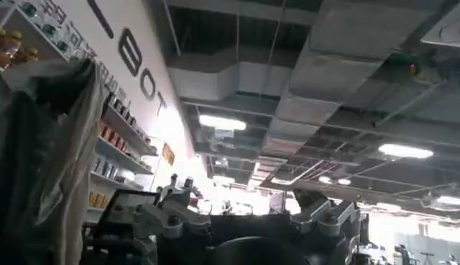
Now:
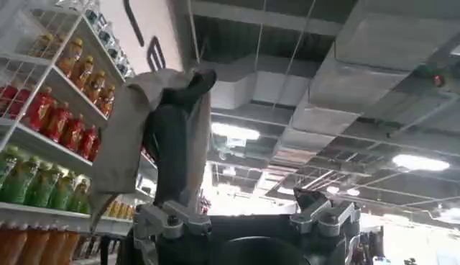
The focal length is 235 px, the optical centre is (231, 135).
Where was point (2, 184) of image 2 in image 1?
out of view
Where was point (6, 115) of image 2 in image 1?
out of view
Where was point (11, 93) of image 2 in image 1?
out of view
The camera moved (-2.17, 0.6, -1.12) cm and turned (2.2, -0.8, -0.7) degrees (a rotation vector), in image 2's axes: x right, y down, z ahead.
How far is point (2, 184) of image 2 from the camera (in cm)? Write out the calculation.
Match in image 1: out of view, so can't triangulate
Estimated depth ≈ 62.6 cm
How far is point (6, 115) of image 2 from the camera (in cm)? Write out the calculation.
Match in image 1: out of view, so can't triangulate
Estimated depth ≈ 60.0 cm
